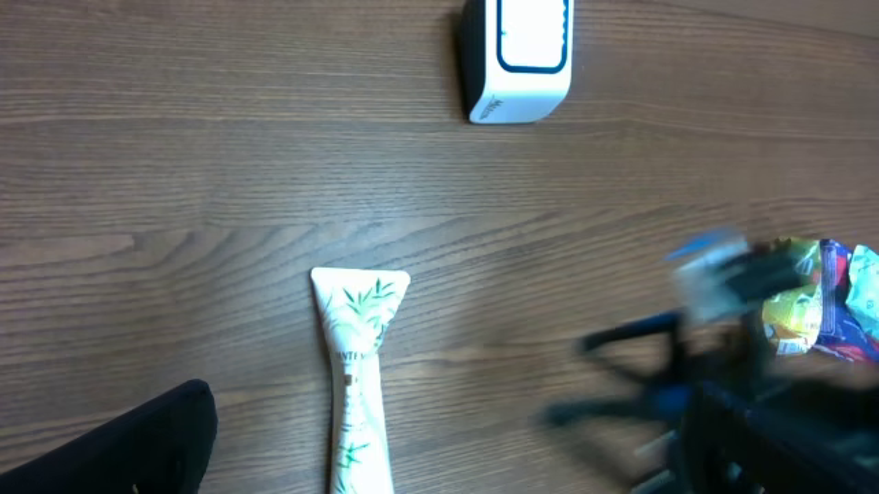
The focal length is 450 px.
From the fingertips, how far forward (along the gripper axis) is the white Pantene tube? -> 244 millimetres
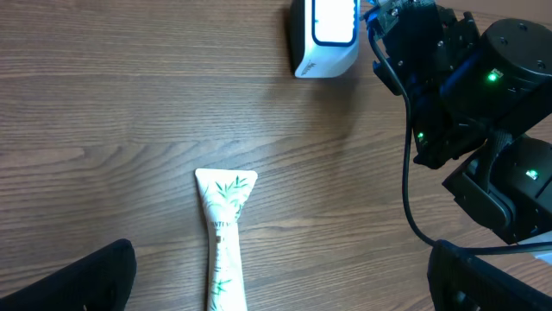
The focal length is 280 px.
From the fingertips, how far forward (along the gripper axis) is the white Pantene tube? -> 242 millimetres
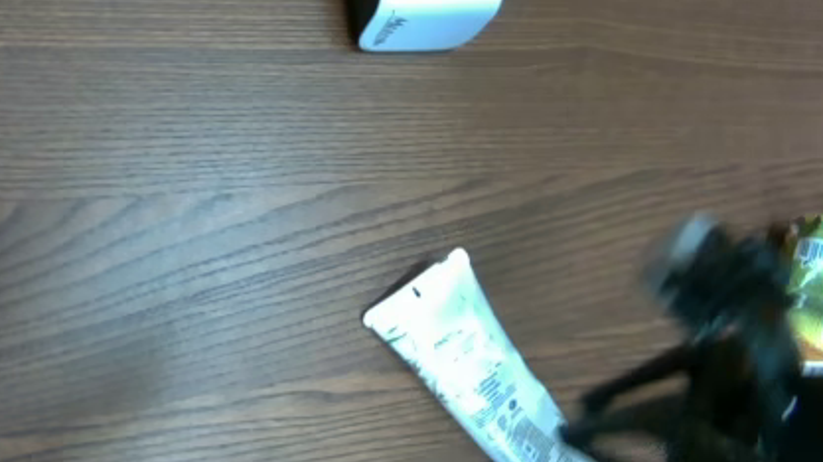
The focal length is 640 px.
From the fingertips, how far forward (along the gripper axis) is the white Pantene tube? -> 275 millimetres
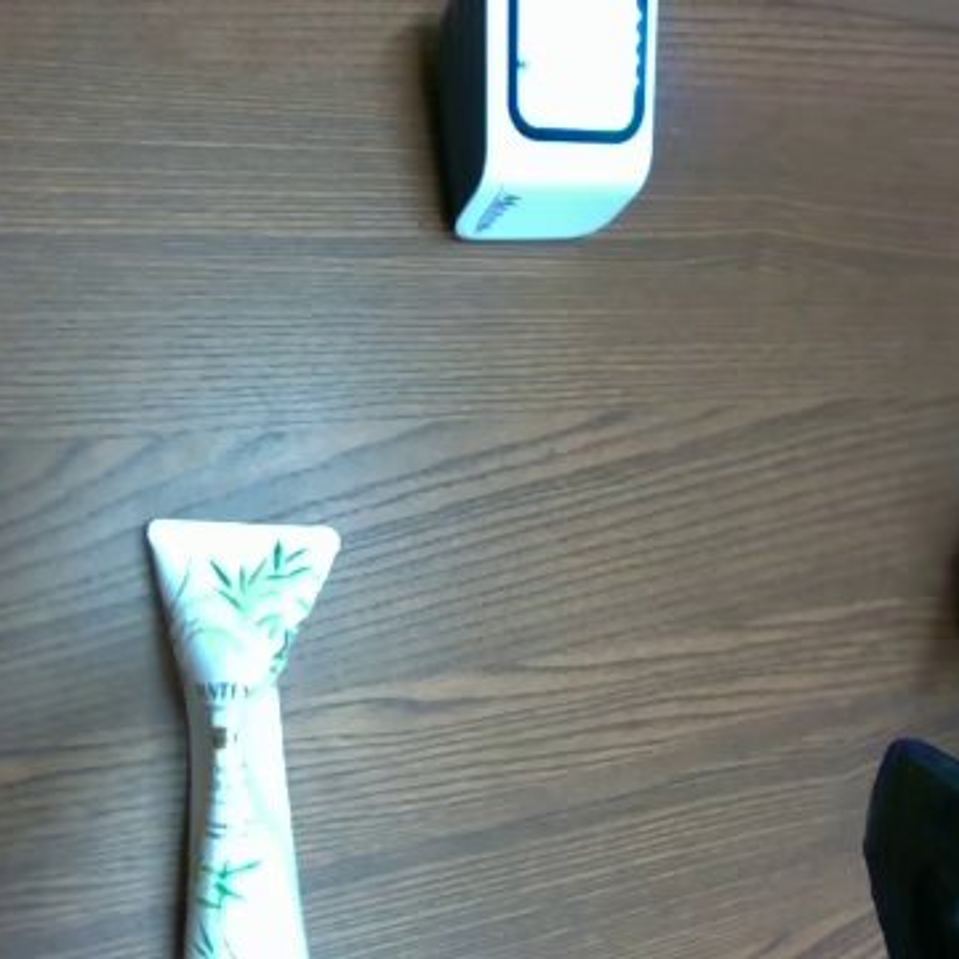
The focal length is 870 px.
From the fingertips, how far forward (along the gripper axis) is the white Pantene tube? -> 235 millimetres
